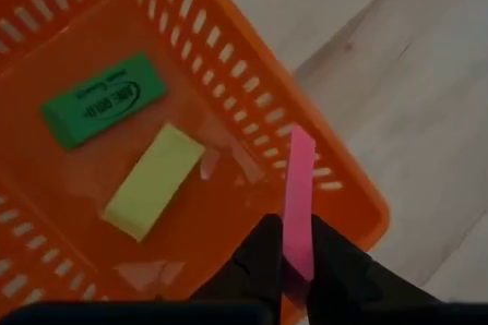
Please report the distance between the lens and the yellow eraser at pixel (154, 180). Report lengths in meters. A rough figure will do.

0.15m

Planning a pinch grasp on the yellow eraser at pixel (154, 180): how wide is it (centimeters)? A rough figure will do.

2cm

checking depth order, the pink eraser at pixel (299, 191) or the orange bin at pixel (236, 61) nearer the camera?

the pink eraser

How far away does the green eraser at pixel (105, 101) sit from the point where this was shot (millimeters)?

145mm

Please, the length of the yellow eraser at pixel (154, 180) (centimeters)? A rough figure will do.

5cm

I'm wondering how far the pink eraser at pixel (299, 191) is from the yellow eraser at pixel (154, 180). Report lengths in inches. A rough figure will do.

3in

